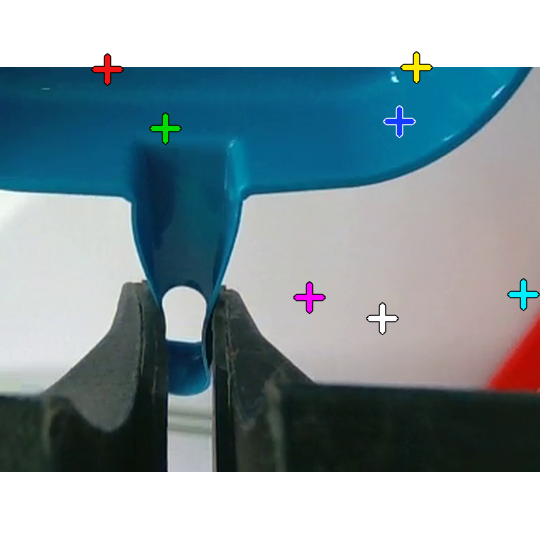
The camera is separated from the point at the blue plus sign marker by 11 cm.
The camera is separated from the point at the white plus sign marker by 69 cm.
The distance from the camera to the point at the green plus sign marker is 11 cm.
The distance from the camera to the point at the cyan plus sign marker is 67 cm.
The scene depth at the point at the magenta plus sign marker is 66 cm.
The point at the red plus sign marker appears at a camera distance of 11 cm.
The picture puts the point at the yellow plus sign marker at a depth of 11 cm.
